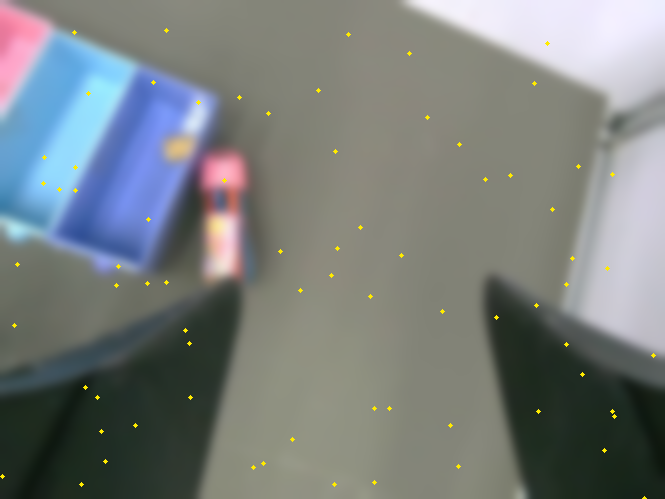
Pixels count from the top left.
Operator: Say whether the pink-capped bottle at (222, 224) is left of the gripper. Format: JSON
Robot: {"value": true}
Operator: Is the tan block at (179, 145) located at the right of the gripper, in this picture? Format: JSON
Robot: {"value": false}
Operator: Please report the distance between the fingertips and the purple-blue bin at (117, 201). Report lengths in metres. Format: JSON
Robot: {"value_m": 0.385}
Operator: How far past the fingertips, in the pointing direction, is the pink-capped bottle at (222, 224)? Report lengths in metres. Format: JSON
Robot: {"value_m": 0.191}
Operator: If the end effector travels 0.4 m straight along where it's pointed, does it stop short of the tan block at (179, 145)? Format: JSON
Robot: {"value": false}
